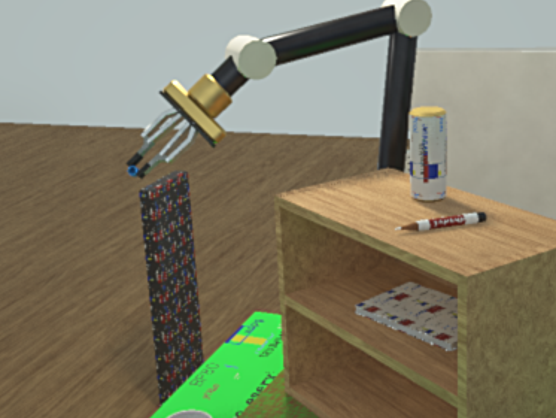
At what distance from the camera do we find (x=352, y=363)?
1564 millimetres

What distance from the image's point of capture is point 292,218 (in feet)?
4.674

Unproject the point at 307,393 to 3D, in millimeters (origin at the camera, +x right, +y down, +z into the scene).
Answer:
(48, 298, 1479)

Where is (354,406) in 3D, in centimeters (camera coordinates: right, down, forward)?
(11.9, 30.9, 143.3)

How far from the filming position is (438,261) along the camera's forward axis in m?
1.113

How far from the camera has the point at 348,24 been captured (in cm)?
152.4

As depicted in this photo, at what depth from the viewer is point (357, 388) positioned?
148.5 centimetres

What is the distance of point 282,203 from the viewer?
1.397m

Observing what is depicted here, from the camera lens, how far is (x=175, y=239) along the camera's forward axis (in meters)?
2.792

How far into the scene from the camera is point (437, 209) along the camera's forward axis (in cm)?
130.3

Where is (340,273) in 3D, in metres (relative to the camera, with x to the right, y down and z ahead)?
(0.103, 0.107, 1.503)

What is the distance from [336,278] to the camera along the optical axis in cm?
150.0

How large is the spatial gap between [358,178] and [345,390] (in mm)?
344
